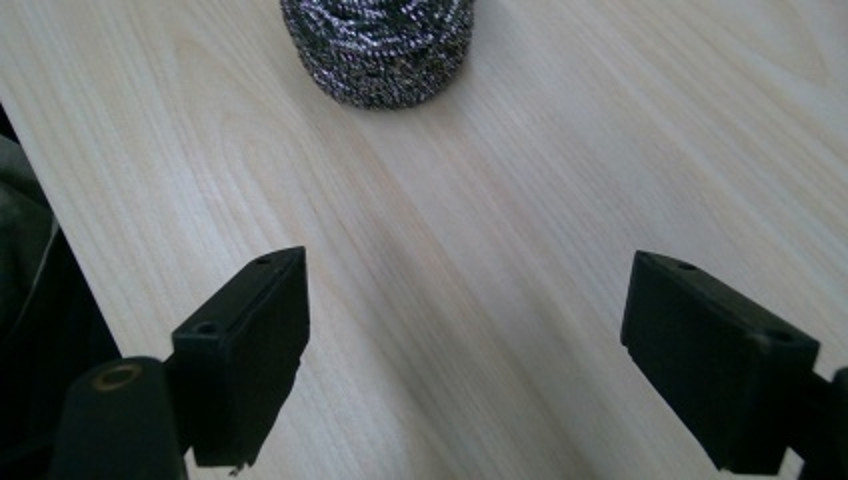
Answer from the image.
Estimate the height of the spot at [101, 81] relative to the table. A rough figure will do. Its height is 0 millimeters.
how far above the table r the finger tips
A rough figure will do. The drop is 24 millimeters.
